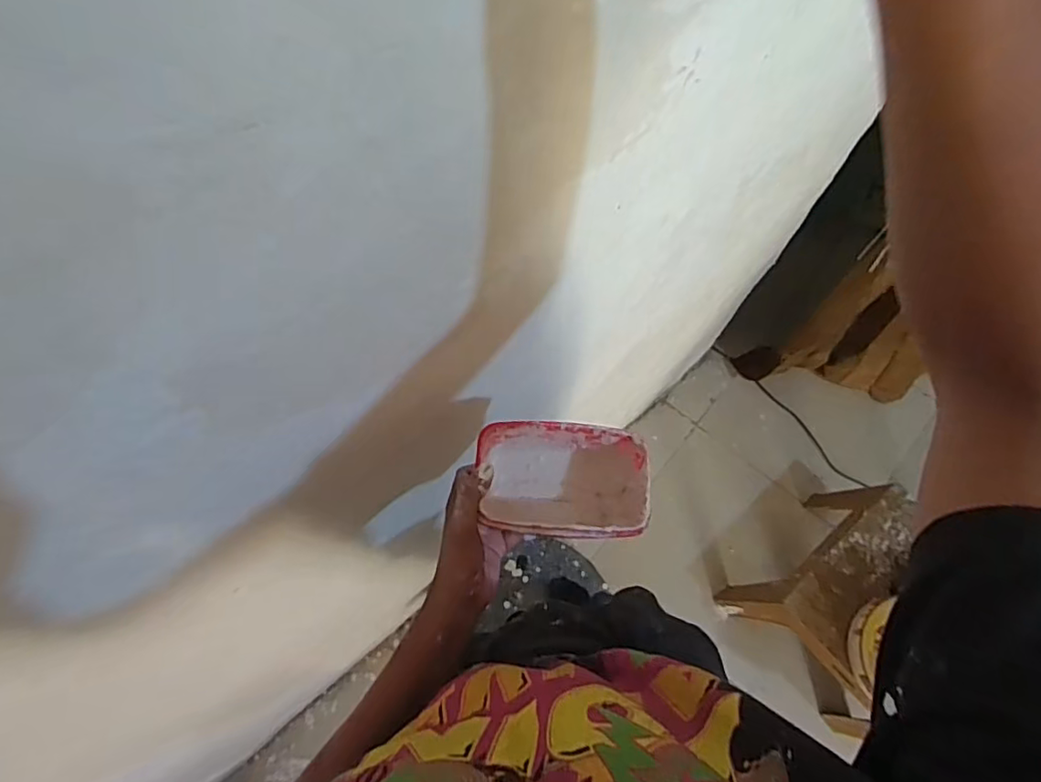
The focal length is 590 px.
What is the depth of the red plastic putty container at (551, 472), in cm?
56.3
